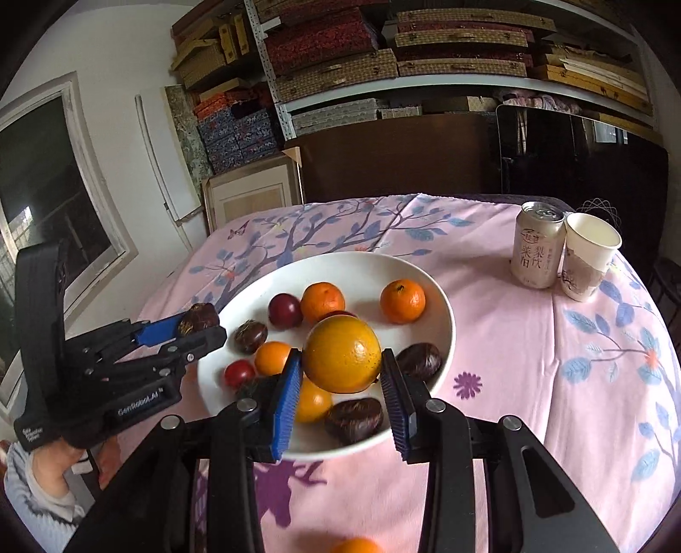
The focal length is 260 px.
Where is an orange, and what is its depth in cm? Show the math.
Pixel: (341, 354)
Endpoints: (302, 354), (381, 354)
Apparent size = 381 - 302 = 79 px
Real size ≈ 3.3 cm
Distance = focal length * real size / apparent size = 260 * 3.3 / 79 = 10.9 cm
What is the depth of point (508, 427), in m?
0.06
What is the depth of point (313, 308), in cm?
26.2
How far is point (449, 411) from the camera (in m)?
0.07
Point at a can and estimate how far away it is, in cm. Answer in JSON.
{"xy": [540, 229], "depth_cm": 21.2}
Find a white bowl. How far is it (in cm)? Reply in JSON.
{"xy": [360, 275], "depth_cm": 32.3}
